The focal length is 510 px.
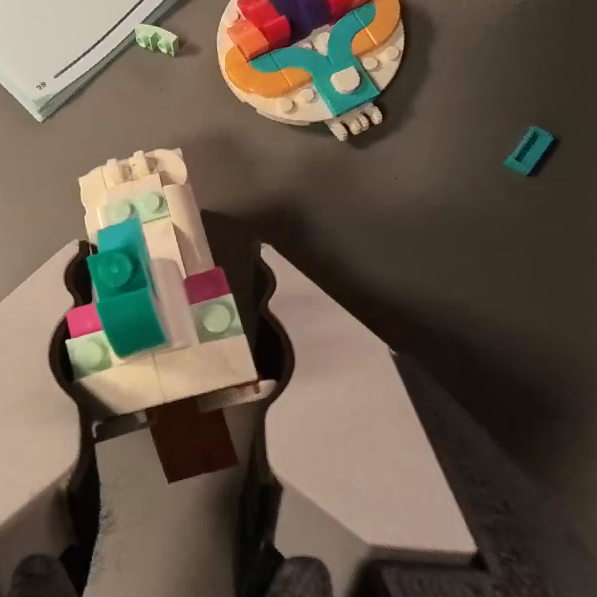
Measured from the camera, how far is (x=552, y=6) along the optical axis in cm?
20.9

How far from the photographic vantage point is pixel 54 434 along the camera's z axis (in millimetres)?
70

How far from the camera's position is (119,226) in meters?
0.08

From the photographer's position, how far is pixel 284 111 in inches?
6.92

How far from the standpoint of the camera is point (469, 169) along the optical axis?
0.630ft

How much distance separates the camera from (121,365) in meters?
0.09

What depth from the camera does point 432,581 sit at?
6.5cm

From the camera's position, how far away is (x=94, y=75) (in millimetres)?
181
